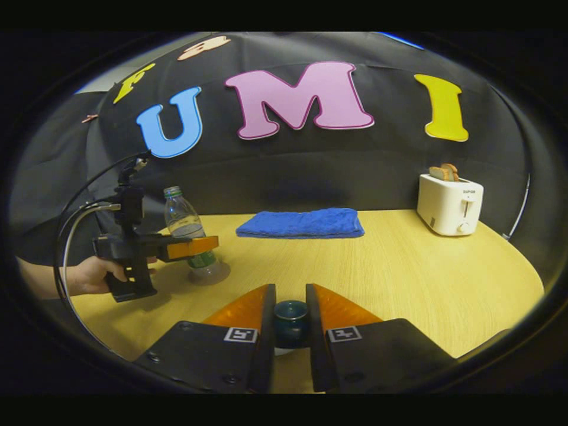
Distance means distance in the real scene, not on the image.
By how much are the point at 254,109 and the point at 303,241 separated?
17.02 inches

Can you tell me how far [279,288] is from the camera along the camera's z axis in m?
0.286

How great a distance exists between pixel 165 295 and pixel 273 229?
354mm

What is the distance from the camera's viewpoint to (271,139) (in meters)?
0.471

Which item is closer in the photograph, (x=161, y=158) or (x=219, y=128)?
(x=219, y=128)

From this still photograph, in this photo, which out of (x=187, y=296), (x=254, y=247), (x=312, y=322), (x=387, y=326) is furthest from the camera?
(x=254, y=247)

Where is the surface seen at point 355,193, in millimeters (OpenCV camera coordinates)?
(223, -72, 530)

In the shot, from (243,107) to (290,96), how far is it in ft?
0.444

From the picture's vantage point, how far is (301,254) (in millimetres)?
387

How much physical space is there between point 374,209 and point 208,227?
59.3 cm

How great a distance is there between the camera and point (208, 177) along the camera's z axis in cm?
60.1

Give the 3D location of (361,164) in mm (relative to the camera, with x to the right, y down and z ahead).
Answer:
(221, -163, 466)

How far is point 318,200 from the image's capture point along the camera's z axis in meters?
0.575

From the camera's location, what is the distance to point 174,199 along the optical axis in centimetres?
27.7

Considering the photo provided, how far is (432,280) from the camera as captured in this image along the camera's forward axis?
0.672 ft

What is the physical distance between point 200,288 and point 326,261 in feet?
0.878

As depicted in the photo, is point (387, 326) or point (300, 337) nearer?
point (387, 326)

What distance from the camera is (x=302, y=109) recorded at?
39.2 centimetres

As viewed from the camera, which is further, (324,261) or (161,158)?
(161,158)

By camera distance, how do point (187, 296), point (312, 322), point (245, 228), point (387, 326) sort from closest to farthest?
1. point (387, 326)
2. point (312, 322)
3. point (187, 296)
4. point (245, 228)

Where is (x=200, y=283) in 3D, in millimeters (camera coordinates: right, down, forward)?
(-177, 162, 314)

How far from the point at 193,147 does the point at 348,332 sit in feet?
2.169

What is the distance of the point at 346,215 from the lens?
51.2cm
